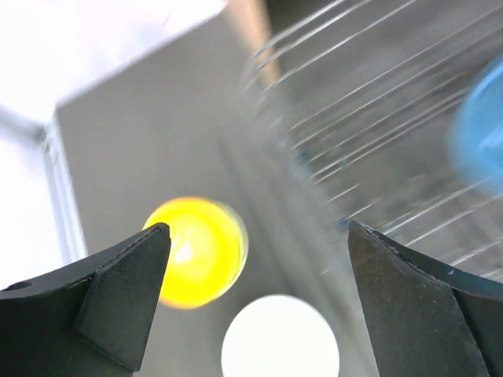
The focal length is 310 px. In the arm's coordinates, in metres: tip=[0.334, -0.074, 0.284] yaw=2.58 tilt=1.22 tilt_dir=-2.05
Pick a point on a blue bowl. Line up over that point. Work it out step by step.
Blue bowl: pixel (474, 121)
Going straight down, the gripper lands at: (308, 270)
Error right in the picture ≈ 0.131 m
Error up in the picture ≈ 0.075 m
Picture right, in the arm's axes = (cos(yaw), sin(yaw)) = (cos(2.58), sin(2.58)) = (-0.846, 0.533)
Picture up, in the arm's axes = (-sin(yaw), cos(yaw)) = (-0.533, -0.846)
Move = error right × picture right + error up × picture up = 0.131 × (-0.846, 0.533) + 0.075 × (-0.533, -0.846) = (-0.151, 0.006) m
Target = tip + move = (0.334, -0.074) + (-0.151, 0.006) = (0.183, -0.068) m
Distance to move = √((-0.151)² + 0.006²) = 0.151 m
Already lined up (within 0.02 m)? 0.151 ≥ 0.02, so no
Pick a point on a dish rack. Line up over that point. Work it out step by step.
Dish rack: pixel (378, 74)
Going straight down, the gripper lands at: (308, 270)
Error right in the picture ≈ 0.118 m
Error up in the picture ≈ 0.271 m
Picture right, in the arm's axes = (cos(yaw), sin(yaw)) = (cos(2.58), sin(2.58)) = (-0.846, 0.533)
Picture up, in the arm's axes = (-sin(yaw), cos(yaw)) = (-0.533, -0.846)
Move = error right × picture right + error up × picture up = 0.118 × (-0.846, 0.533) + 0.271 × (-0.533, -0.846) = (-0.244, -0.166) m
Target = tip + move = (0.334, -0.074) + (-0.244, -0.166) = (0.090, -0.240) m
Distance to move = √((-0.244)² + (-0.166)²) = 0.295 m
Already lined up (within 0.02 m)? 0.295 ≥ 0.02, so no
